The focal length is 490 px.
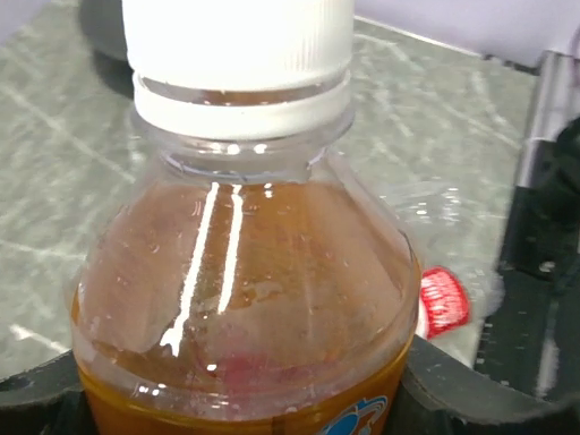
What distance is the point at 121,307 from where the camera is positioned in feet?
0.22

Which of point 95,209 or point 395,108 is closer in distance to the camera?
point 95,209

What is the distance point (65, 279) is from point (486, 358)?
17.19 inches

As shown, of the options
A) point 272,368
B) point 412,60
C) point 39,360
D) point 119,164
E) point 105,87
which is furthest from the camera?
point 412,60

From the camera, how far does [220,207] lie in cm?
6.6

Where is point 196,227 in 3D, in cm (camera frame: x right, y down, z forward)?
(-1.3, 0.1, 6.7)

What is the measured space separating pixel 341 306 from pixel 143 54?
0.134 ft

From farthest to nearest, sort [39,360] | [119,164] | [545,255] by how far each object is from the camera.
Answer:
[119,164], [545,255], [39,360]

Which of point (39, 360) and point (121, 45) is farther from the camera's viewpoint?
point (121, 45)

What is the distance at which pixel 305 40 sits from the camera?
2.24 inches

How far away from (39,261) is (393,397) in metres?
0.51

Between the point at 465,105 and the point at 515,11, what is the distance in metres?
0.18

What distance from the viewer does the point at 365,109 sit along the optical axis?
0.65 m

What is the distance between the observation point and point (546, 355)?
481 mm

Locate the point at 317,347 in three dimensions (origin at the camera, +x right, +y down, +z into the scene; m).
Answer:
(0.004, 0.017, 0.064)

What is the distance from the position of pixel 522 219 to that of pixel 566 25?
333mm

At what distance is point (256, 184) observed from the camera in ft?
0.22

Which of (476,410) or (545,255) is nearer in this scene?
(476,410)

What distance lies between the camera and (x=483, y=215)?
0.57m

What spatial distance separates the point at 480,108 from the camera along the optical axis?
0.67 m

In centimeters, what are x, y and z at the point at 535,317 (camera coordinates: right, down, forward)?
(25.7, 10.5, 50.4)

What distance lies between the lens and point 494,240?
55.7 cm
